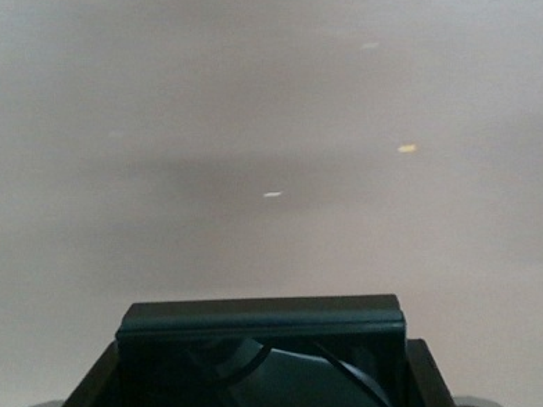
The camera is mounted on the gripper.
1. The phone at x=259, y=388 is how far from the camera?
About 13.7 cm
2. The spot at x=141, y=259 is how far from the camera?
About 34.8 cm
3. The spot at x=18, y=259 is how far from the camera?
About 35.9 cm
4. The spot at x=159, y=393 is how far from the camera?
About 14.0 cm
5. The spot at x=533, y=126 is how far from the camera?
About 28.3 cm
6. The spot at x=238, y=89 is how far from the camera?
About 29.4 cm
